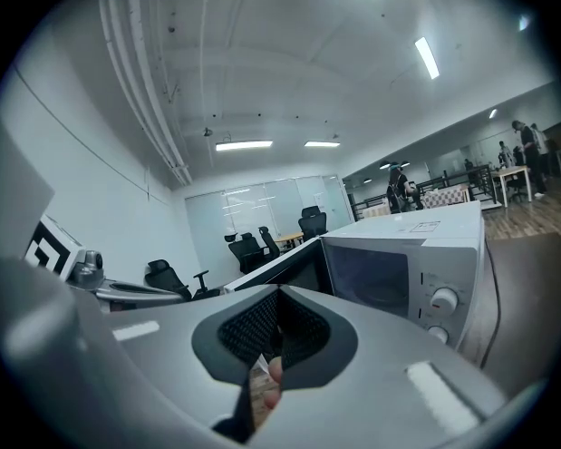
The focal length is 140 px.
What depth would a depth sensor at the camera report for the door at (x=276, y=268)?
A. 30 cm
B. 15 cm
A.
Between point (x=178, y=159) and point (x=188, y=220), which is at greater depth?
A. point (x=178, y=159)
B. point (x=188, y=220)
B.
How far is point (x=183, y=275) from me, looking through this camera?
A. 466 cm
B. 123 cm
C. 239 cm
C.
